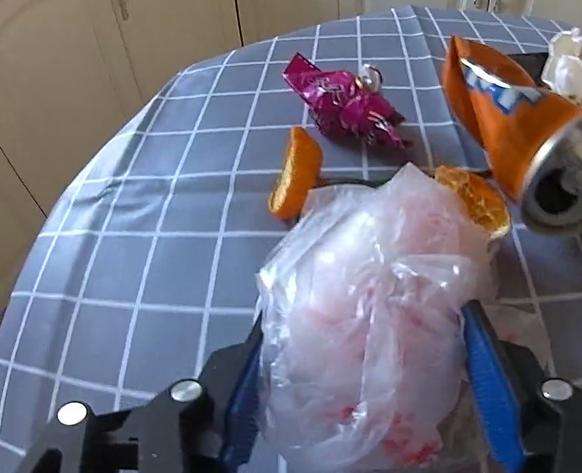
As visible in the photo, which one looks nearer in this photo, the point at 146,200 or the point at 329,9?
the point at 146,200

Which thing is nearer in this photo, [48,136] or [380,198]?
[380,198]

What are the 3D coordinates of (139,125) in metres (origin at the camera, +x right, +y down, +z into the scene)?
(-0.103, -0.070, 0.249)

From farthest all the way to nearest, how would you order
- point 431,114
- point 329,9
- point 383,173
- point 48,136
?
point 329,9 → point 48,136 → point 431,114 → point 383,173

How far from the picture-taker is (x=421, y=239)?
0.361 feet

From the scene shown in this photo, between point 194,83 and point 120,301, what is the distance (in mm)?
172

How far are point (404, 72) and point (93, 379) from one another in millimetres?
257

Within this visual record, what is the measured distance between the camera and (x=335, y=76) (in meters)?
0.200

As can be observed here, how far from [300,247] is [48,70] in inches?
39.32

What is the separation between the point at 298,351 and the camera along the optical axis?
0.323ft

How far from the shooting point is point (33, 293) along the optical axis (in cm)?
17.9

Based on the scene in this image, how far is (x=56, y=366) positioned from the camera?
0.504 ft

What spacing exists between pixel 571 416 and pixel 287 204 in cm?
13.1

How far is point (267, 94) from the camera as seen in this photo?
0.252 m

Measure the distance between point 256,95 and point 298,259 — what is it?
0.557 ft

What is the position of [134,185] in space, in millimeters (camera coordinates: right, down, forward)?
(-89, -27, 215)

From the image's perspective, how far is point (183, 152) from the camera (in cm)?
22.7

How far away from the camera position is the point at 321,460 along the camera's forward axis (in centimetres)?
9.5

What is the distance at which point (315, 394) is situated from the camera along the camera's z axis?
0.315ft

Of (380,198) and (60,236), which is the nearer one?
(380,198)

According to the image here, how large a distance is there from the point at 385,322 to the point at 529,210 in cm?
7.8

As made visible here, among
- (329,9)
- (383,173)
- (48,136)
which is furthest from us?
(329,9)

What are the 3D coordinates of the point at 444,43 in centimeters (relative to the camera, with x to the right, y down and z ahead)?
(11.5, -15.0, 27.2)
